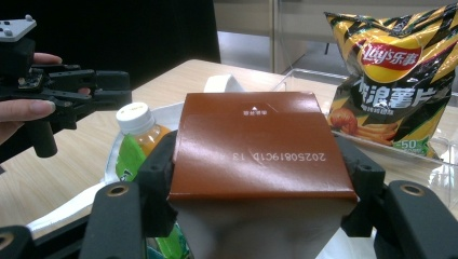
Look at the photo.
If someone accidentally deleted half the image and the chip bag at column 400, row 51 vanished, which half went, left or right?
Right.
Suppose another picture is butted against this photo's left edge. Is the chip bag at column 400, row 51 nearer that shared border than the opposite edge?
No.
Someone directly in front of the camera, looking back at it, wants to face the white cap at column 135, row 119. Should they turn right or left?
Right.
